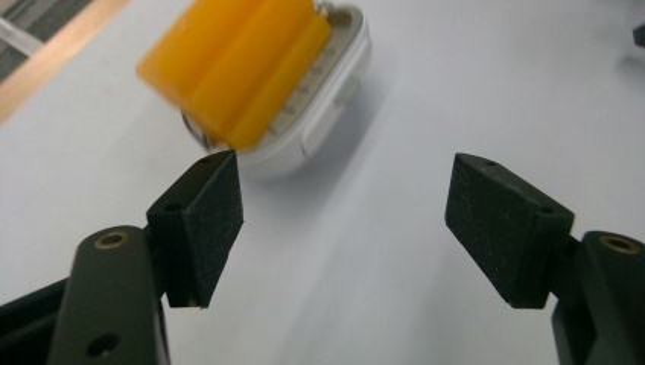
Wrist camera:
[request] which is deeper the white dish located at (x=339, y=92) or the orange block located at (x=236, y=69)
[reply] white dish
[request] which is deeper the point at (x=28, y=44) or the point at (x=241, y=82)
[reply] point at (x=28, y=44)
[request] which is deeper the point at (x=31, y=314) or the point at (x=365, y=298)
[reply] point at (x=365, y=298)
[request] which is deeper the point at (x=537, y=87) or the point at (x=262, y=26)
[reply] point at (x=537, y=87)
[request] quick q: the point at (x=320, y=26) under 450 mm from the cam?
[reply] Yes
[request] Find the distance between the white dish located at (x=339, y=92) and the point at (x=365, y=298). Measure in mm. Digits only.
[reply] 127
